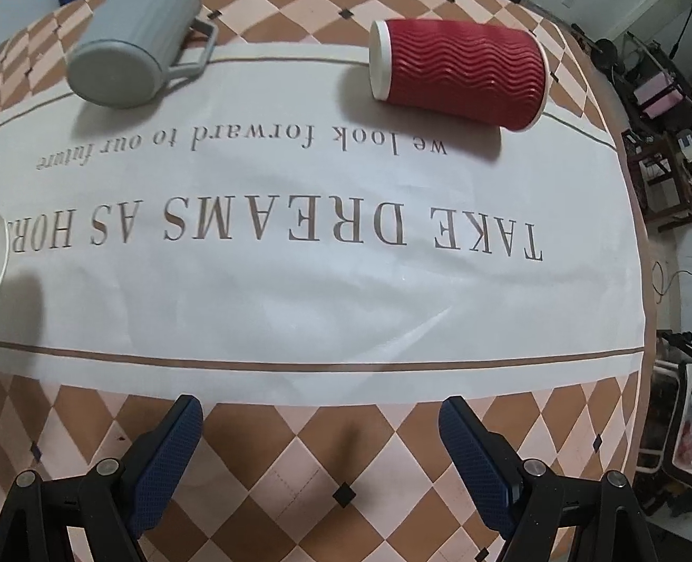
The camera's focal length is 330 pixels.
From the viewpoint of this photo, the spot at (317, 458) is 18 cm away.
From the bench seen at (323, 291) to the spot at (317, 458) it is 10 cm.
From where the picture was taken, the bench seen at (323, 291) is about 19 cm away.
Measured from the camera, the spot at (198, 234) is 19 cm away.
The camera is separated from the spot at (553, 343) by 22 cm.
